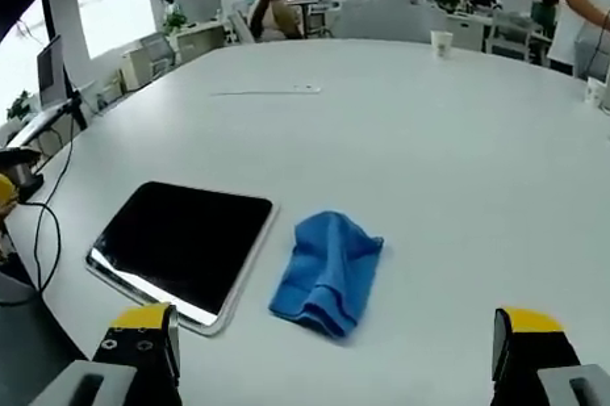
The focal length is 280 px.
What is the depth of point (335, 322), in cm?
17.7
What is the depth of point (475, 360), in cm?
15.8
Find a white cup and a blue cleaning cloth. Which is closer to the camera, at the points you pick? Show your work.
White cup: pixel (442, 38), depth ~ 72.7 cm
Blue cleaning cloth: pixel (322, 294), depth ~ 18.6 cm
Compare the depths: 18.6 < 72.7
Closer to the camera: blue cleaning cloth
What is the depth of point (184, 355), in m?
0.177
